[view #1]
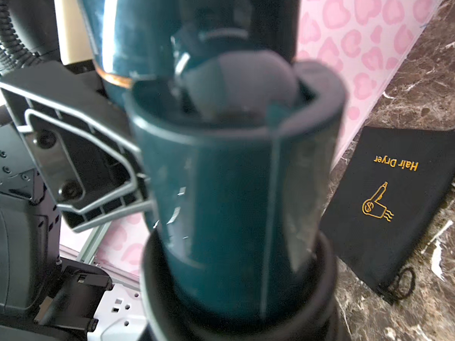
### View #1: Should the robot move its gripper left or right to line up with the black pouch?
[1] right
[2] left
1

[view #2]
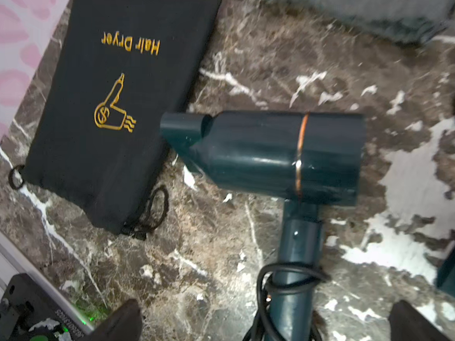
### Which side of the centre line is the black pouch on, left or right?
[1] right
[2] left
2

